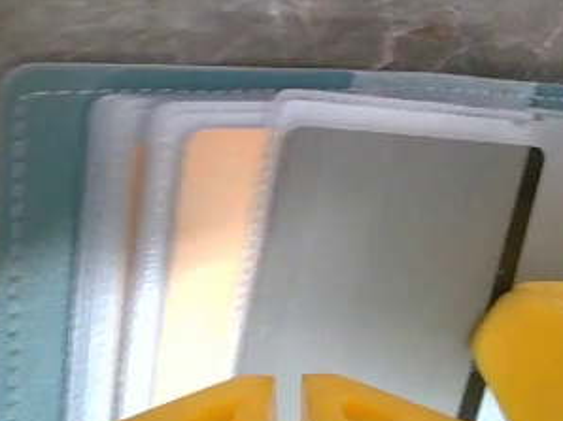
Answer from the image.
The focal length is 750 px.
Next: the surface at (x=558, y=140) or the surface at (x=272, y=253), which is closer to the camera? Answer: The surface at (x=272, y=253)
Measure how far the tan-orange card at pixel (x=212, y=227) and the pale grey card at pixel (x=392, y=246) are from each other. Answer: 3.6 centimeters
What's the distance to the pale grey card at pixel (x=392, y=246) from the camera position? Answer: 13.7 centimeters
Kindly provide the distance between the surface at (x=562, y=187) and the surface at (x=272, y=253). Answer: 7.3 centimeters
Given the surface at (x=392, y=40) and the surface at (x=110, y=34), return the one farther from the camera. Answer: The surface at (x=392, y=40)
ok so the tan-orange card at pixel (x=212, y=227) and the surface at (x=562, y=187), which one is further away from the camera in this shot Answer: The surface at (x=562, y=187)
Compute the norm of the vector from the surface at (x=495, y=159) to the surface at (x=558, y=140). Answer: 2.0 centimeters
In this image, is the surface at (x=322, y=225) over 9 centimeters away from the camera? Answer: Yes
